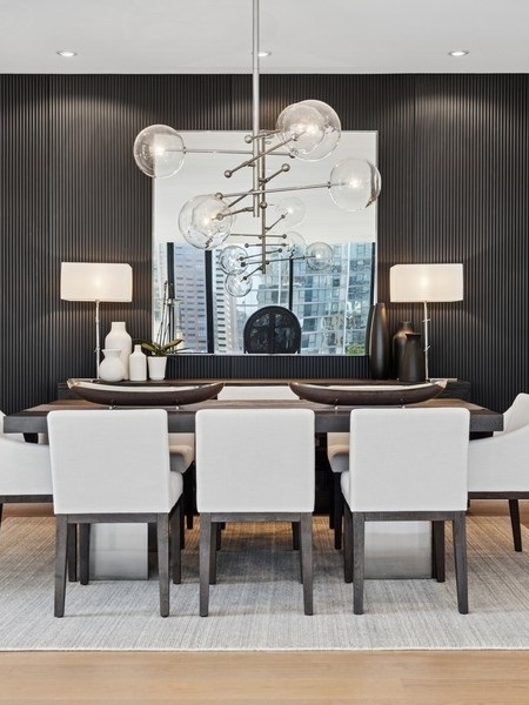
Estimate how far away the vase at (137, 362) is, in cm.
612.0
